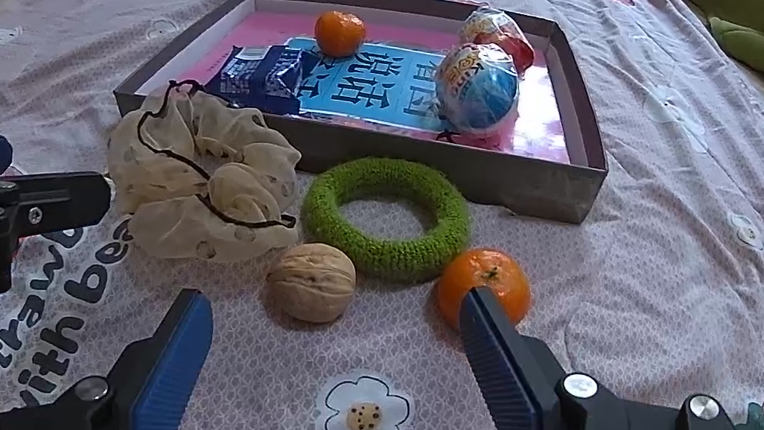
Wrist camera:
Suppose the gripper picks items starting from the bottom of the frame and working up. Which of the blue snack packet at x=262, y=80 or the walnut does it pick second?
the blue snack packet
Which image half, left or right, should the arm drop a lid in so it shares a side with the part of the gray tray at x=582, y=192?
right
